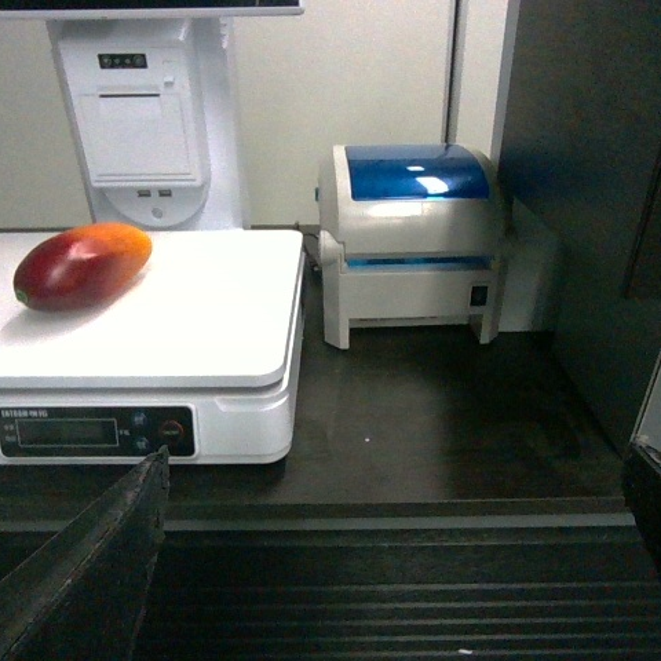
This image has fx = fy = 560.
How far the fingers are from the white-and-blue printer?
0.415 m.
Relative to my gripper, is the mango on the left or the right?
Left.
how much further forward from the jaw tips to the mango
0.302 m.
